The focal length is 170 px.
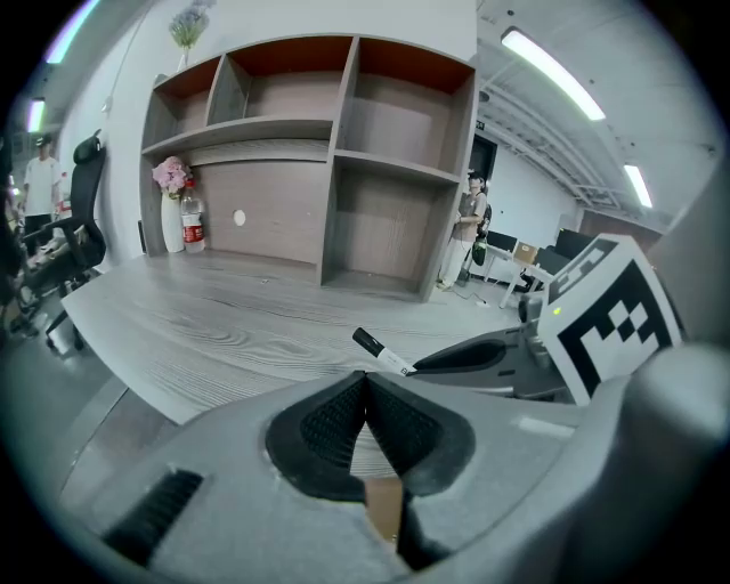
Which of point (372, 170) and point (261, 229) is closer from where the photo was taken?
point (372, 170)

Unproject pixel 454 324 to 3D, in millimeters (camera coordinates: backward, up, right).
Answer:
(-330, -73, 185)

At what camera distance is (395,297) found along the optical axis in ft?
1.300

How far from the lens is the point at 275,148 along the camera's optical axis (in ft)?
1.097

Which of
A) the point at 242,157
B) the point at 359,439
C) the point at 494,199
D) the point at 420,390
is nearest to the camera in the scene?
the point at 420,390

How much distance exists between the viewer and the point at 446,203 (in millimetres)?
333

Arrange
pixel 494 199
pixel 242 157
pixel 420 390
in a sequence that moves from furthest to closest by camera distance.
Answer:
pixel 494 199 → pixel 242 157 → pixel 420 390

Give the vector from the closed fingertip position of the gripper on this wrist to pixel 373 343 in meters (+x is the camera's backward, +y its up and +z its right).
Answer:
(-0.072, -0.006, 0.001)

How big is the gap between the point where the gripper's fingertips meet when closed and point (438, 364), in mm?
87

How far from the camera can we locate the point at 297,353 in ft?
0.682

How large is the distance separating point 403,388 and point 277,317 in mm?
243

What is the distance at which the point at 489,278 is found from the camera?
3134mm

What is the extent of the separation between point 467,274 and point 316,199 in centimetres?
315.9

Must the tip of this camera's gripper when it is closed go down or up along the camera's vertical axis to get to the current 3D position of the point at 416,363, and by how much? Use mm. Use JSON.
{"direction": "down", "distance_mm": 25}

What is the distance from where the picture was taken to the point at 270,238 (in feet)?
1.518

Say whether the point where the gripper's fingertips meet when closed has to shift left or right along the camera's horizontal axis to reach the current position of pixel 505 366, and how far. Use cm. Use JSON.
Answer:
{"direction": "right", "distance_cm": 8.7}

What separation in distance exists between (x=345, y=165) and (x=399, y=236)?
0.745 feet

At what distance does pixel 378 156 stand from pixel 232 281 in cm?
39.0

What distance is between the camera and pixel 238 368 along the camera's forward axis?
0.541ft

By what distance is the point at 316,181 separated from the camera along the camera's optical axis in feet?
1.288

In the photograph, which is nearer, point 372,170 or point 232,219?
point 372,170

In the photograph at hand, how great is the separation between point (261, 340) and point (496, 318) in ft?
8.187

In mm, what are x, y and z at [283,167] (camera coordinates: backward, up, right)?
(-371, 320, -214)

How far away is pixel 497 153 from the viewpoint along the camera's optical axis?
2229 mm

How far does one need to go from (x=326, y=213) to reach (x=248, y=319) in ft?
0.775

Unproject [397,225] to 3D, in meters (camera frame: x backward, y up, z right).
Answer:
(-0.444, 0.173, 0.087)

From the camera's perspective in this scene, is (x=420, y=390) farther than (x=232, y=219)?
No
